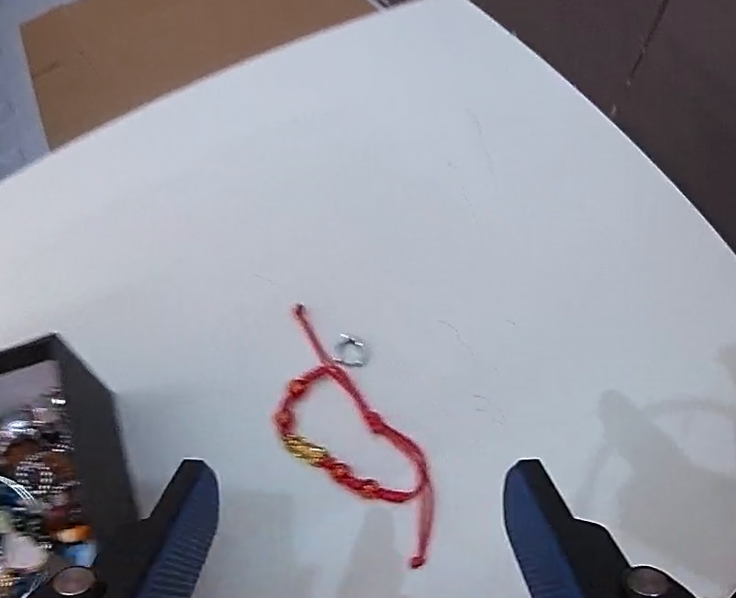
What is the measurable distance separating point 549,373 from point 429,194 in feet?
0.328

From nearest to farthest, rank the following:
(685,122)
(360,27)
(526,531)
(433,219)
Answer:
1. (526,531)
2. (433,219)
3. (360,27)
4. (685,122)

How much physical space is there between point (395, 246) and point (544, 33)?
642 mm

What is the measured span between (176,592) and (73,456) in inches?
3.06

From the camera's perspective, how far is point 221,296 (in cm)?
23.4

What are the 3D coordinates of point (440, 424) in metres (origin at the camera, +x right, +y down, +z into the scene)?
(0.028, 0.048, 0.214)

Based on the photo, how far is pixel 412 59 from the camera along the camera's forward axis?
1.006 ft

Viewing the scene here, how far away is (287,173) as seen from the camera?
0.266m

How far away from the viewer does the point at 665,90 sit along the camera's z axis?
0.592 metres

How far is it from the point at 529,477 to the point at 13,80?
3.980ft

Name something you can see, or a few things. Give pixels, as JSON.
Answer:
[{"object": "red bracelet", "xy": [353, 447]}]

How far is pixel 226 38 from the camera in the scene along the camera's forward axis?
0.976m

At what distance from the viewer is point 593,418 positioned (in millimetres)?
216

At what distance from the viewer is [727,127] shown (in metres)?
0.537

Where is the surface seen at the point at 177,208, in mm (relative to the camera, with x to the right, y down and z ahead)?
(-89, -43, 254)

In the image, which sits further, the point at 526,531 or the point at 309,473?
the point at 309,473

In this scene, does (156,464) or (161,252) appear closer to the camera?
(156,464)

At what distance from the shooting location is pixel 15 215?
0.248m
